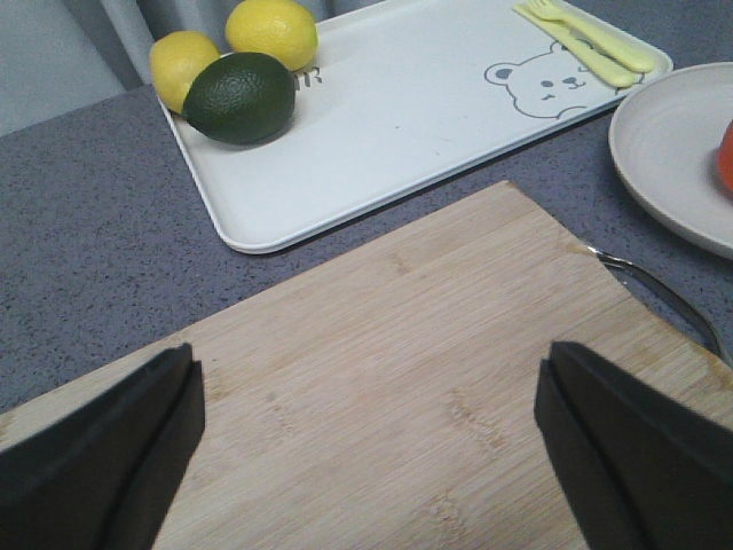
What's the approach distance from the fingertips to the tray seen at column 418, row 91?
about 391mm
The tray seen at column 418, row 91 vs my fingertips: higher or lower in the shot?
higher
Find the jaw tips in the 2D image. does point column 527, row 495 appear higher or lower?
lower
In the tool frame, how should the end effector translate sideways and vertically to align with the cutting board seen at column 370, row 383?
4mm right, 87mm down
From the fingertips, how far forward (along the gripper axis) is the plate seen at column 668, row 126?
about 309mm
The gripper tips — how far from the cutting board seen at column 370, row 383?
about 167mm
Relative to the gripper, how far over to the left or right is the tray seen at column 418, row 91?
49mm right
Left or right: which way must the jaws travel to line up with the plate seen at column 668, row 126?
right
